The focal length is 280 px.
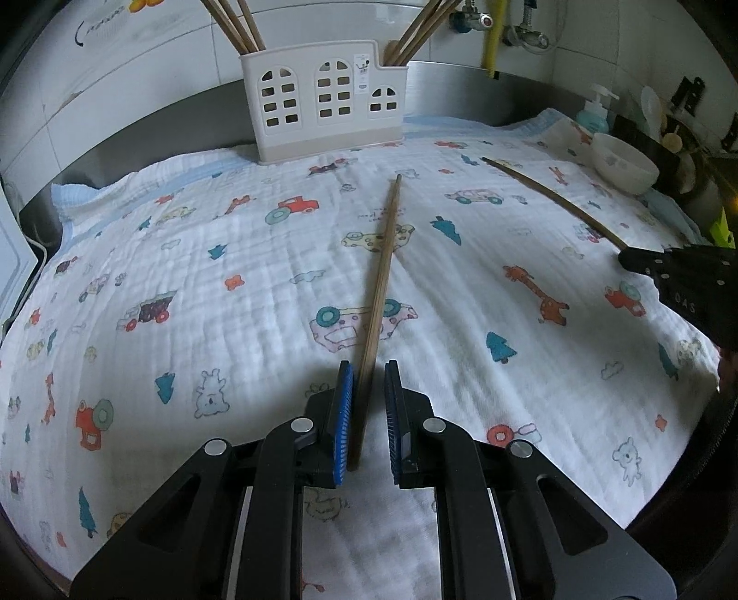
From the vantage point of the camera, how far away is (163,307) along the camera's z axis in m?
0.156

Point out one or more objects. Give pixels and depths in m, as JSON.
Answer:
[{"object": "wooden chopstick", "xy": [385, 263], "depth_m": 0.171}, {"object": "printed white cloth", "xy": [231, 259], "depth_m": 0.184}, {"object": "white house-shaped utensil holder", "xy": [325, 102], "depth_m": 0.261}]

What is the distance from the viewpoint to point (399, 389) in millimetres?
100

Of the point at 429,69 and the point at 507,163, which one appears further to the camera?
the point at 429,69

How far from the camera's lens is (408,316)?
5.85 inches

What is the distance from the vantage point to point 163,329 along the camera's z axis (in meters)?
0.144

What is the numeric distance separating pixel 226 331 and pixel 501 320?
152 millimetres

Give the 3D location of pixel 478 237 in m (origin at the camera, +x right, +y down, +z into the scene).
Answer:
(0.077, -0.045, 0.192)

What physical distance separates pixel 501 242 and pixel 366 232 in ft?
0.324

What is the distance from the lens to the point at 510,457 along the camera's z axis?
2.45 inches

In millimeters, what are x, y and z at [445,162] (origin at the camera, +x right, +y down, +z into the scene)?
(82, -152, 284)

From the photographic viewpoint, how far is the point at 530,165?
0.294 metres

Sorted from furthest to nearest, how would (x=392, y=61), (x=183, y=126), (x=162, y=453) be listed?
(x=183, y=126) > (x=392, y=61) > (x=162, y=453)

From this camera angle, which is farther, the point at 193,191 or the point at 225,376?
the point at 193,191

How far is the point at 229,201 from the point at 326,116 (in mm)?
147

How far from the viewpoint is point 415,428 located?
0.082m

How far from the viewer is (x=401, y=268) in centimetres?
17.1

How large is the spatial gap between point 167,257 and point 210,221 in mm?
52
